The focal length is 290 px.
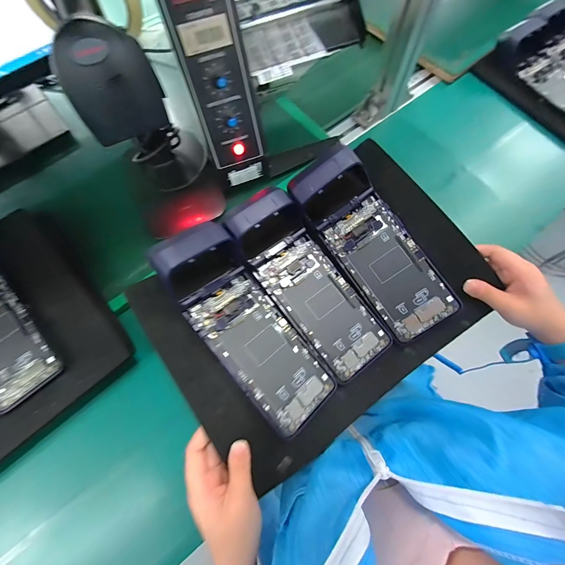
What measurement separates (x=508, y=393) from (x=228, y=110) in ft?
2.315

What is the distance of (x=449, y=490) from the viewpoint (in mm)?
180

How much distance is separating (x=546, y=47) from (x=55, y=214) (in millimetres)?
885

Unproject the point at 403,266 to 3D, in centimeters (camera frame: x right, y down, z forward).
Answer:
(13.4, -1.8, 32.5)

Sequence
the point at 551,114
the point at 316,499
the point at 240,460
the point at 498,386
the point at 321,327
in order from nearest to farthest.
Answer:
the point at 316,499
the point at 240,460
the point at 321,327
the point at 551,114
the point at 498,386

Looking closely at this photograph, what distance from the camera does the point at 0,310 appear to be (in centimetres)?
34.0

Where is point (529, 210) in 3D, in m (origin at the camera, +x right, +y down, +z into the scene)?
(0.545, -0.159, 0.646)

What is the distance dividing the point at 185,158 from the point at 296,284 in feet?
0.887

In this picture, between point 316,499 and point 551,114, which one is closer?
point 316,499

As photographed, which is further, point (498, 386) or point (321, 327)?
point (498, 386)

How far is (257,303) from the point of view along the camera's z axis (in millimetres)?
318

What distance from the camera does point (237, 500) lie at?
0.816 ft

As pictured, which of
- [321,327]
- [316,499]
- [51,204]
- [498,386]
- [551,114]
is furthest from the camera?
[498,386]

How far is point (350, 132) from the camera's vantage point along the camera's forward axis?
1.676ft

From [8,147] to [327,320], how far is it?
0.634m

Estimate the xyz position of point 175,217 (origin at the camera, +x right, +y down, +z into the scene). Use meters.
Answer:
(-0.149, -0.091, 0.409)

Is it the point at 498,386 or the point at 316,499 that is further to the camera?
the point at 498,386

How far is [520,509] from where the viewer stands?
156 mm

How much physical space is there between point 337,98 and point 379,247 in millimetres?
484

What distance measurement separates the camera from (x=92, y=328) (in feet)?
1.145

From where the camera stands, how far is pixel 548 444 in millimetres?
198

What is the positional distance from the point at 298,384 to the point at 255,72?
346 mm

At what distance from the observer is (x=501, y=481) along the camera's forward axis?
0.194m
